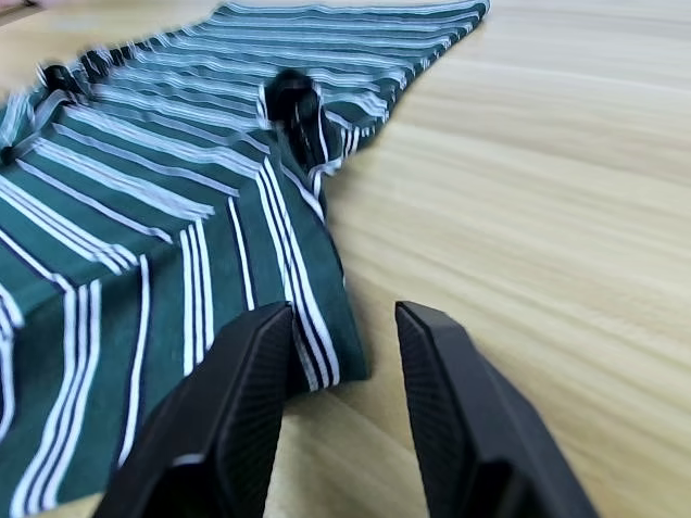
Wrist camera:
Roughly how far is the spot at pixel (463, 210) from the spot at pixel (543, 333) in the actual scene? Answer in cm. Round it.
It's about 6 centimetres.
Not the pixel distance, the real one: how far is the spot at pixel (196, 179) from the spot at pixel (22, 182)? Answer in cm. Round it.
Just about 12 centimetres.
In this image, is the spot at pixel (463, 210) over 10 centimetres away from the camera?
yes
What's the additional depth of the spot at pixel (449, 134) compared with the spot at pixel (522, 295)? Answer in cm. Round it.
Around 7 centimetres, I think.
Of the two, the spot at pixel (22, 182) and the spot at pixel (554, 160), which one is farther back?
It's the spot at pixel (22, 182).
quick check: the spot at pixel (543, 333) or the spot at pixel (196, 179) closer to cam?
The closer one is the spot at pixel (543, 333).
Report the point-to-point distance between the spot at pixel (522, 295) and the spot at pixel (449, 134). Answer in cm. Round it.
They're about 10 centimetres apart.
